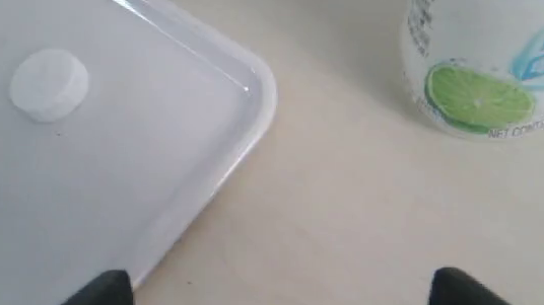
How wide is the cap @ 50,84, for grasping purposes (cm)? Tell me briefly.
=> Just about 4.0 cm.
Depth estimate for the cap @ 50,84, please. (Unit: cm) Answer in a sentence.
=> It's 26.7 cm away.
